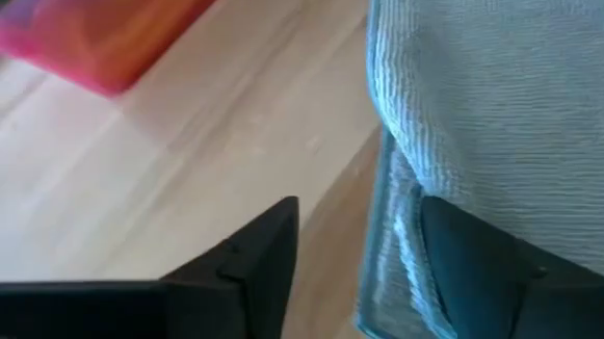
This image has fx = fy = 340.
- tool tip to the light blue towel at pixel (516,49), in tool frame
I need it in centimeters. Leave out the unit. Use signs: + is right and down and forward.
= [+6, -5, +5]
